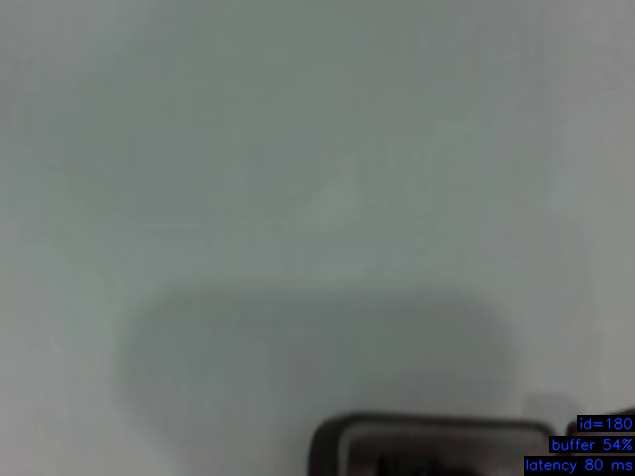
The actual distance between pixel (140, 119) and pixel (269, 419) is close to 0.073 metres.
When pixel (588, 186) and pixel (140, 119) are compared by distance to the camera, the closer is pixel (140, 119).
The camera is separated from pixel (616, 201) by 0.274 metres.
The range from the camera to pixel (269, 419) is 0.224 metres.
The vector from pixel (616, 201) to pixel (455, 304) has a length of 0.059 metres.
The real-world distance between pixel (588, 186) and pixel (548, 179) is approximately 0.013 metres.
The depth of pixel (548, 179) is 0.264 metres.
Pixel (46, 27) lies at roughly 0.211 metres from the camera.
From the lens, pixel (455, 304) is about 0.248 metres away.
